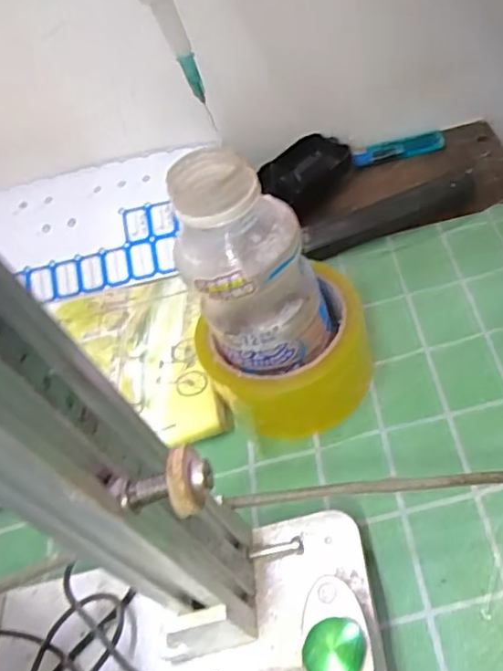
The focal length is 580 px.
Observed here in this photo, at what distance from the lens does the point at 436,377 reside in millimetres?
335

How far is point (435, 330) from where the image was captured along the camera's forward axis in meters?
0.355

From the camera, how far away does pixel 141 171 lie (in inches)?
18.89

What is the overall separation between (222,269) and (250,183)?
0.135 ft

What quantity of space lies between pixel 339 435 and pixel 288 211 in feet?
0.432

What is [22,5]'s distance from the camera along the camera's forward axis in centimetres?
41.2

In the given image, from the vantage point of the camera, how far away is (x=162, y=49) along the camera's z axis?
1.415 feet

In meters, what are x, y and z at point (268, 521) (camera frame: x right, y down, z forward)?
(0.012, 0.092, 0.299)

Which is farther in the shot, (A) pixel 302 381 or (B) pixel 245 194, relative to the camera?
(A) pixel 302 381

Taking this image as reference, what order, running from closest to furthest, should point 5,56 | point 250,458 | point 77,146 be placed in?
1. point 250,458
2. point 5,56
3. point 77,146

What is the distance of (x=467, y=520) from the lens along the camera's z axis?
0.282 metres

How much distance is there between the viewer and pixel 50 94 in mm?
460

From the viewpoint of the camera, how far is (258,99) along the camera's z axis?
469mm

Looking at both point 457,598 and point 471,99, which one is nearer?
point 457,598

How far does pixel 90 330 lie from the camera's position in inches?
16.72

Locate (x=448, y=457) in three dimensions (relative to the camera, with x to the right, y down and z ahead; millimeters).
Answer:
(108, 66, 304)

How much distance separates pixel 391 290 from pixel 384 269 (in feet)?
0.063

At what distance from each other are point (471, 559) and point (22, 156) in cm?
43.6

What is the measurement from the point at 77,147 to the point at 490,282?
33.9 cm

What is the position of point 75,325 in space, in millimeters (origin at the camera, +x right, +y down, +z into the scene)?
(-116, -9, 431)

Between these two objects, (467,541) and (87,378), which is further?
(467,541)

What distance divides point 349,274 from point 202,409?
0.453 ft

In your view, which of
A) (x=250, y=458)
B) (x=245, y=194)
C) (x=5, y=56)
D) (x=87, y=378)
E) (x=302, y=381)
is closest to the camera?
(x=87, y=378)
